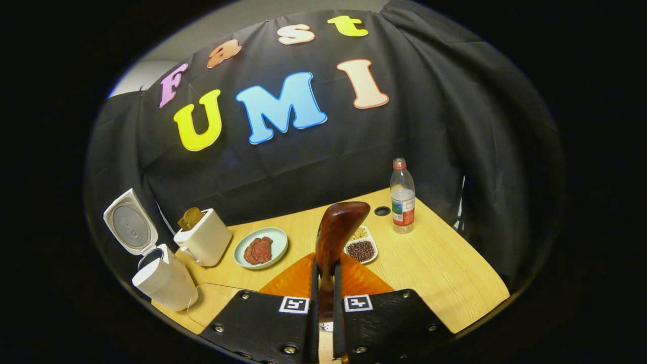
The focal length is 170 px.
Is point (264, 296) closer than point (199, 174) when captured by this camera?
Yes

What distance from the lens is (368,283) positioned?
8.6cm

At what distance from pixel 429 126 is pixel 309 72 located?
580 millimetres

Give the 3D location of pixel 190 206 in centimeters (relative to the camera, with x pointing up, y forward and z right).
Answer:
(-15.6, 74.9, -84.2)

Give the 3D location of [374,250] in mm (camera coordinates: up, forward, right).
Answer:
(-186, 362, 124)

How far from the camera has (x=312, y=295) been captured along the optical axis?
0.244 feet

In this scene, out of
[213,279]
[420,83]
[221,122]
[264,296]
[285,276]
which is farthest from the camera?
[221,122]

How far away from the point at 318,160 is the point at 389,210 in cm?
37.1

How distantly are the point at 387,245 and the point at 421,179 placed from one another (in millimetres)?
441

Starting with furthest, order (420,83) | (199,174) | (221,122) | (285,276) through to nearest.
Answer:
(199,174), (221,122), (420,83), (285,276)

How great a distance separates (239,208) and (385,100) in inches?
36.65

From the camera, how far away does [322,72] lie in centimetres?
54.6

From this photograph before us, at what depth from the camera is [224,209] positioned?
2.541 ft

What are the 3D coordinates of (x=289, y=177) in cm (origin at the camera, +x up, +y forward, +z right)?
(3.5, 71.8, -15.9)

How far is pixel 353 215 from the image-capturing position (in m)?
0.091

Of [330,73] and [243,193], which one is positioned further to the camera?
[243,193]

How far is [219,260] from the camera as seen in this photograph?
0.452 metres

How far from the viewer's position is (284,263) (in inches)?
16.00

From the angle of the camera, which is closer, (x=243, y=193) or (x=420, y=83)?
(x=420, y=83)

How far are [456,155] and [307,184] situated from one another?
2.244ft

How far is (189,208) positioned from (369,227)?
3.380 ft

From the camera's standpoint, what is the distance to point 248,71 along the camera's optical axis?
0.524 metres

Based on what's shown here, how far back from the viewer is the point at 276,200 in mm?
761
